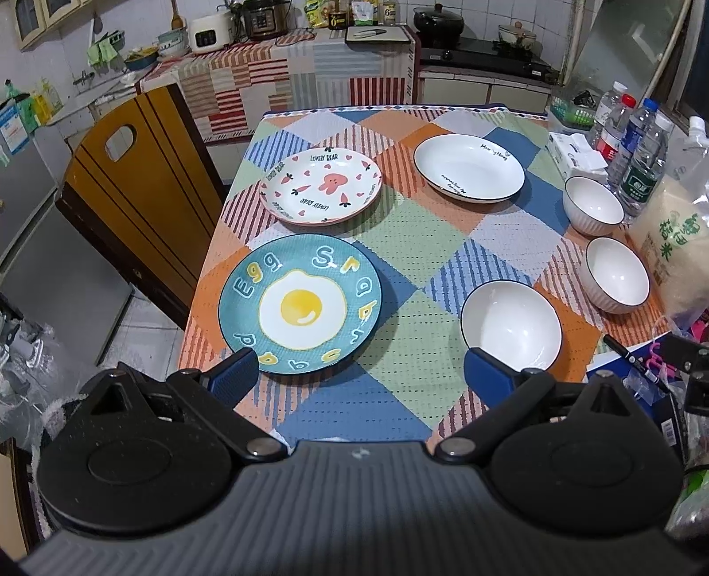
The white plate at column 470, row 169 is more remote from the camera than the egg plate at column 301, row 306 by 6 in.
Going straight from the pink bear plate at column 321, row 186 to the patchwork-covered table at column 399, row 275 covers 9 in.
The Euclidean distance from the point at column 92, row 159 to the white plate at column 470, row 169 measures 28 in.
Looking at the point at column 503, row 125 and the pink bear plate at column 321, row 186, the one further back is the point at column 503, row 125.
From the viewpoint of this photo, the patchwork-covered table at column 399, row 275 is 18 in away.
